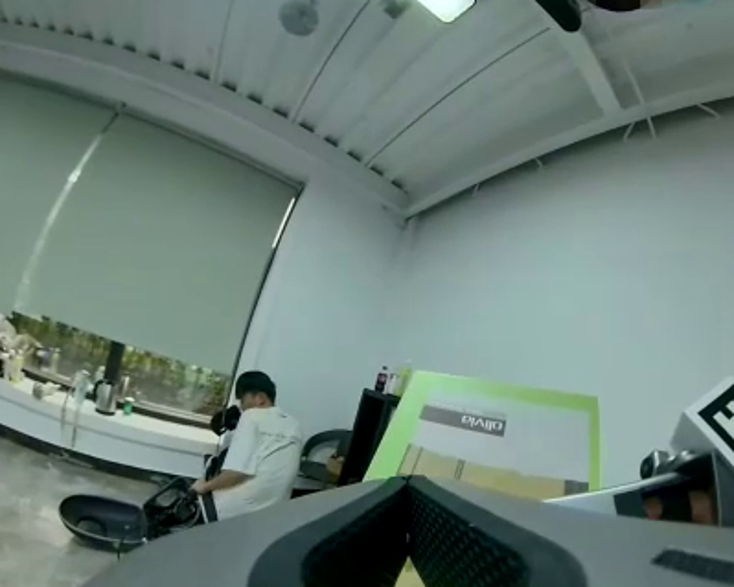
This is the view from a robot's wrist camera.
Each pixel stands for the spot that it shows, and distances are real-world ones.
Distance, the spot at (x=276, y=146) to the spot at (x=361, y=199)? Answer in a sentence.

That's roughly 0.84 meters.

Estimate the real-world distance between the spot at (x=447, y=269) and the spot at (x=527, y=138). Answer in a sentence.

It's about 1.04 meters.

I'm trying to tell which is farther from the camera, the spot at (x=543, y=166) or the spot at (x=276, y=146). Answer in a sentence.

I think the spot at (x=276, y=146).

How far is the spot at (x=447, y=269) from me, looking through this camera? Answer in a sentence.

Its depth is about 2.02 meters.

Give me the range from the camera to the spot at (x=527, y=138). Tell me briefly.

1.53 meters, roughly.

